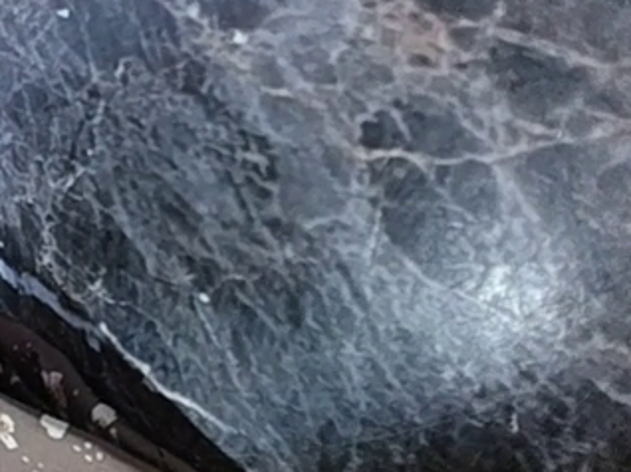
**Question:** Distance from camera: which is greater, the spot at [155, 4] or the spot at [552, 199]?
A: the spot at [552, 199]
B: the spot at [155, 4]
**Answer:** B

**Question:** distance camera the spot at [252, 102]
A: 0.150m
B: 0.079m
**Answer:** B

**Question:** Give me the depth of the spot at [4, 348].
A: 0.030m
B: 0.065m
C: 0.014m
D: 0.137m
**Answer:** D

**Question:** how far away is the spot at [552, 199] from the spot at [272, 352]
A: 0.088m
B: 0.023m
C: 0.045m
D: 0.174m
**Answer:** C

